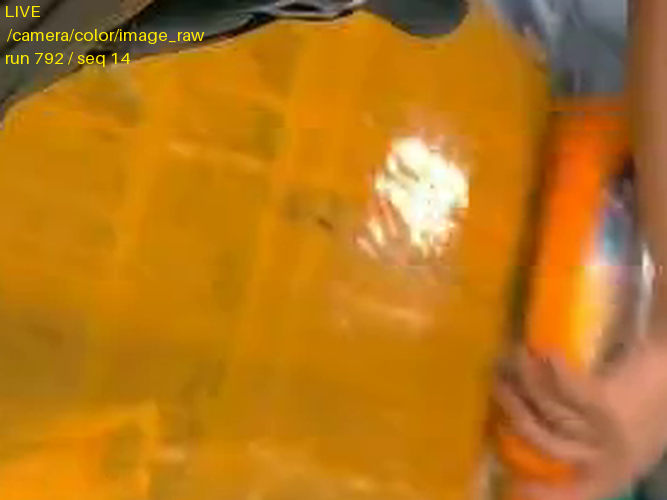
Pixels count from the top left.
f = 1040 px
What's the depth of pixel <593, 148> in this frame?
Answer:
603 millimeters or so.
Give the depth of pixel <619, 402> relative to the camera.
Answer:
I'd estimate 563 millimeters.
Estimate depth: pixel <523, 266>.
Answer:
The depth is 636 millimeters.
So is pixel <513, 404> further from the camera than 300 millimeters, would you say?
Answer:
Yes.
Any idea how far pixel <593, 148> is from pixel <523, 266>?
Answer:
That's roughly 87 millimeters.
